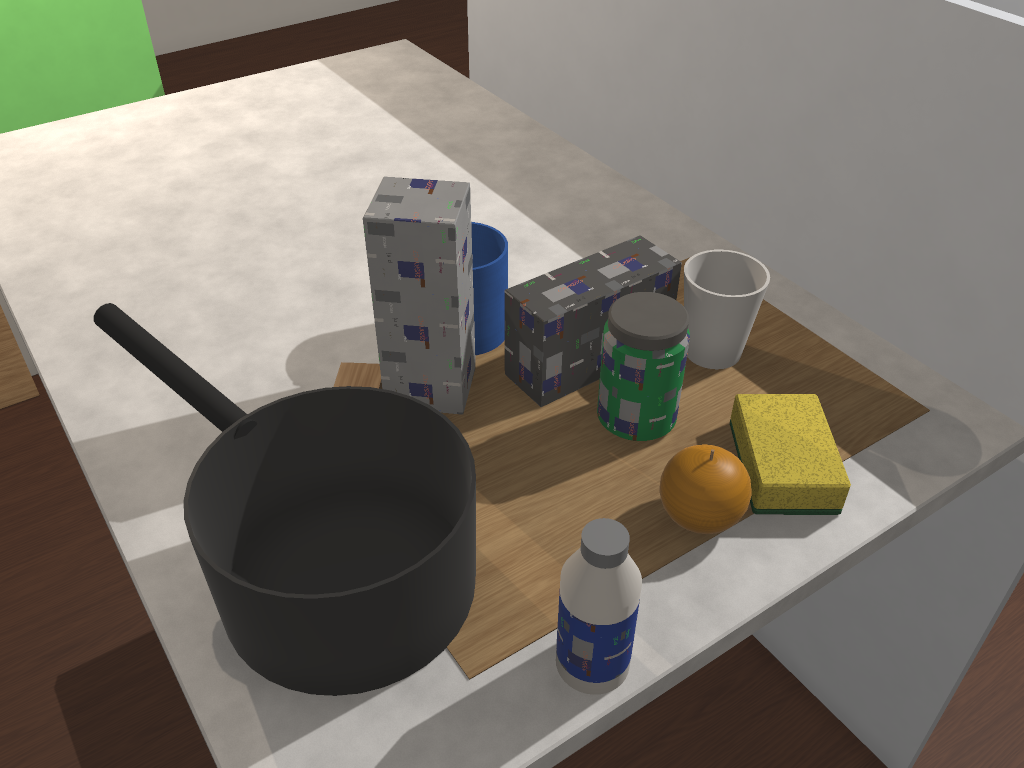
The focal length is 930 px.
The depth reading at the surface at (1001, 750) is 1456 mm.
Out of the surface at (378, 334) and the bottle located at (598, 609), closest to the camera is the bottle located at (598, 609).
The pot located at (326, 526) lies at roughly 760 mm from the camera.
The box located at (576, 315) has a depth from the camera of 832 mm.
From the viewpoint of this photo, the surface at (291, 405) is 717 mm away.
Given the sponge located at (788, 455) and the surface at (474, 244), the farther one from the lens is the surface at (474, 244).
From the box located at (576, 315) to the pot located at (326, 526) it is 283 mm.
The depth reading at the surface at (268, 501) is 753 mm.
